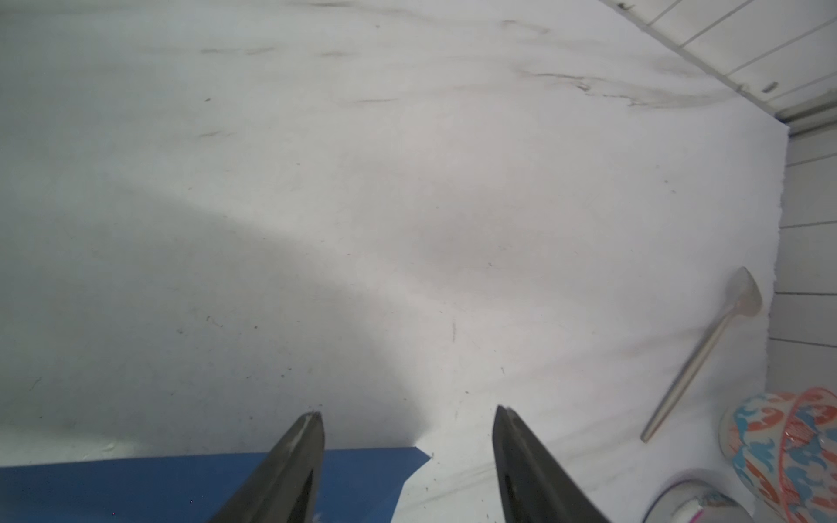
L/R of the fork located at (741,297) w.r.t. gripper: right
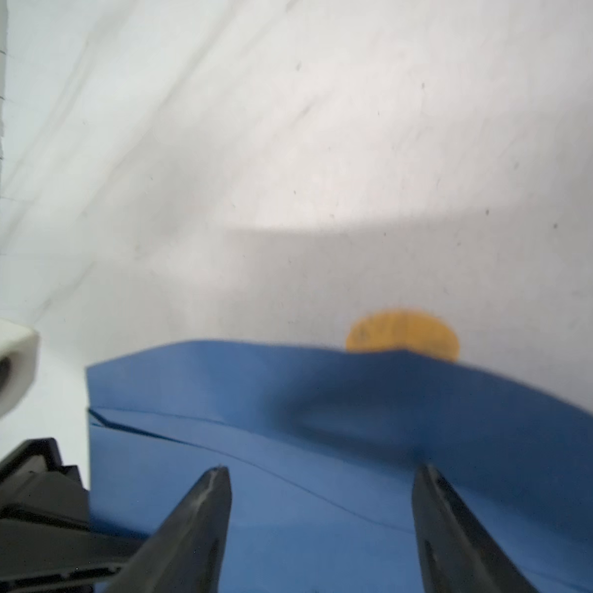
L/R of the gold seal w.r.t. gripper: right
